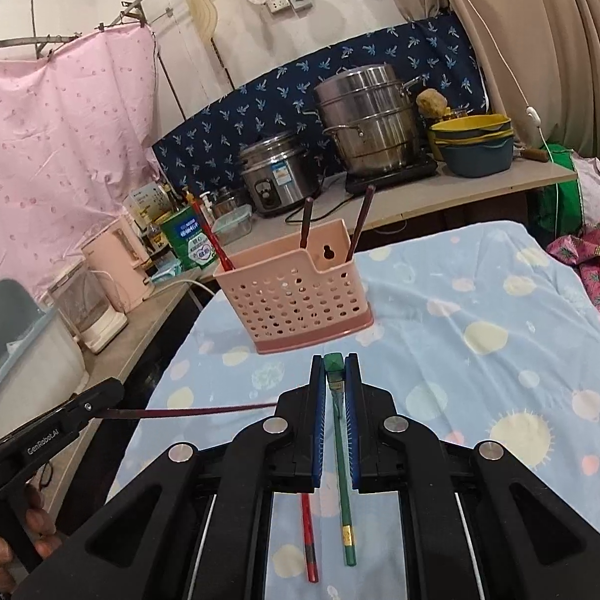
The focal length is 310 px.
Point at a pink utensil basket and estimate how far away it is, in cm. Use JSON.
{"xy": [294, 297], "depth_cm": 39.9}
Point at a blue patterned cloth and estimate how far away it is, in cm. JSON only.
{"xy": [198, 156], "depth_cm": 117.8}
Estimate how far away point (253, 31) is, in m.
0.934
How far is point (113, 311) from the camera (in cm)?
68.1
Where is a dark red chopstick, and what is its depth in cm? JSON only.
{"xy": [371, 190], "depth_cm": 30.2}
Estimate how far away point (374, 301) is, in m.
0.468
